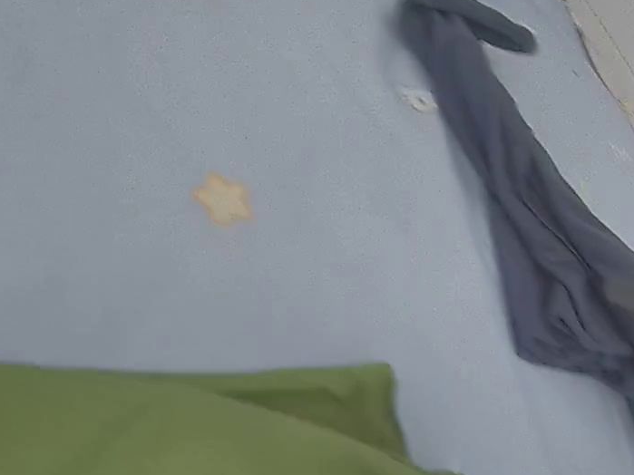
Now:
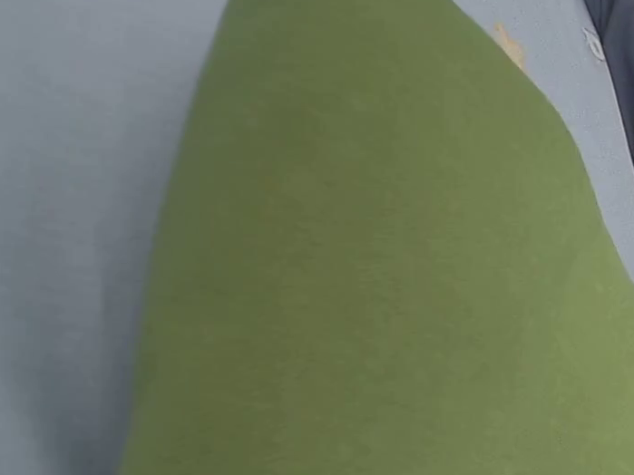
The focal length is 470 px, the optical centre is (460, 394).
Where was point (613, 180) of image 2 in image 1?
[432, 240]
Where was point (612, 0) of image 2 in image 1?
[432, 41]
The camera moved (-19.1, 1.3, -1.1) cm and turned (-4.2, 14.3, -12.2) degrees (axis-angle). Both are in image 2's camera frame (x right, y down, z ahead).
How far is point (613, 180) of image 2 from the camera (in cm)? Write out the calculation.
Match in image 1: (432, 240)
Lens distortion: too large to triangulate
Estimated depth ~ 32.8 cm
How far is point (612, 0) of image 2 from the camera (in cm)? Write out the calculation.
Match in image 1: (432, 41)
Lens distortion: too large to triangulate
Estimated depth ~ 36.4 cm
